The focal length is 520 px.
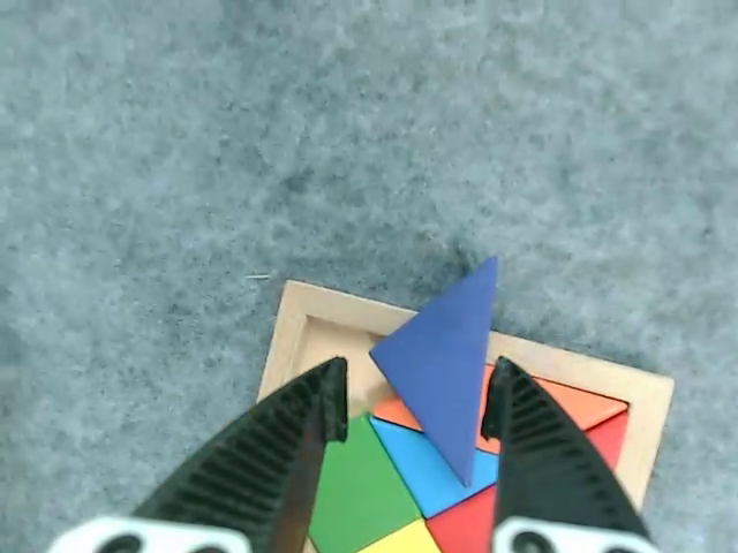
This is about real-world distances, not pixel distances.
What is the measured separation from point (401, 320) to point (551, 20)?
0.107 metres

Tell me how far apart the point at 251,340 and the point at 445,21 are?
126 mm

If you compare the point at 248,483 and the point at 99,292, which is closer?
the point at 248,483

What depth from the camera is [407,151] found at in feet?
0.569

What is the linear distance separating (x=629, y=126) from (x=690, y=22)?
37mm

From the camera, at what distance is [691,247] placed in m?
0.156

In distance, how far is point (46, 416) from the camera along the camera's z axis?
192 mm

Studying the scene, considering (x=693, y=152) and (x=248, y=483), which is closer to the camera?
(x=248, y=483)

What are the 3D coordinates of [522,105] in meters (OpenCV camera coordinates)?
(0.045, -0.055, 0.167)

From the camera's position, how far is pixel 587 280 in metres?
0.161

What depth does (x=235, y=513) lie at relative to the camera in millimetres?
80

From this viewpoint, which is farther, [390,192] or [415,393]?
[390,192]

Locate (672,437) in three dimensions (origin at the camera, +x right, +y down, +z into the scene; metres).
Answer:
(0.086, 0.048, 0.155)

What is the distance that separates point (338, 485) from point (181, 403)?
0.064 metres

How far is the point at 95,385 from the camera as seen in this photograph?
0.622 ft

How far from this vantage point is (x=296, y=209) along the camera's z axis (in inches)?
7.06

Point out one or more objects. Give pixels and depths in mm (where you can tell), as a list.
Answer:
- square wooden tray (291, 327): 170 mm
- dark blue triangle (444, 345)

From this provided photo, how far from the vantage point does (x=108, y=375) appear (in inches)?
7.43
